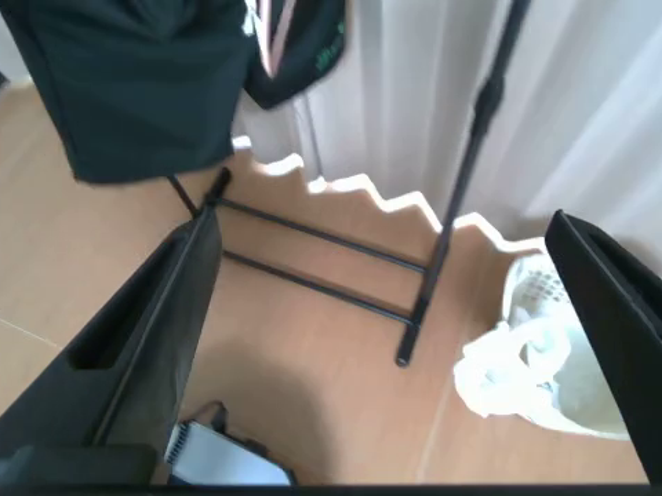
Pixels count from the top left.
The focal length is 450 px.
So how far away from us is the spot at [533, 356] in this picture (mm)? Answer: 870 millimeters.
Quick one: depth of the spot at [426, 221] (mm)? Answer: 1324 millimeters.
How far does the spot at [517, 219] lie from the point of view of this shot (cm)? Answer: 123.6 centimeters.
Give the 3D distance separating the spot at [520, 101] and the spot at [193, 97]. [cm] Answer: 62.7 centimeters.
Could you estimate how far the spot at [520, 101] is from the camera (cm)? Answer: 87.7 centimeters.
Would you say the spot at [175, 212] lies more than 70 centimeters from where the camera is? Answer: Yep.
